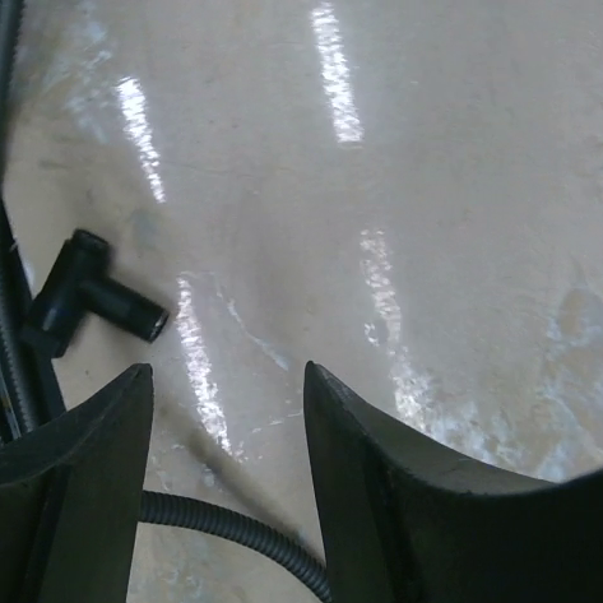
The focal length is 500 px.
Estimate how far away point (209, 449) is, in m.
0.269
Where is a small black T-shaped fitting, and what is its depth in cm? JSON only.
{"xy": [78, 287], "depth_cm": 24.8}
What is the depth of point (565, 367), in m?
0.240
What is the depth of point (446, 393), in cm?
24.9
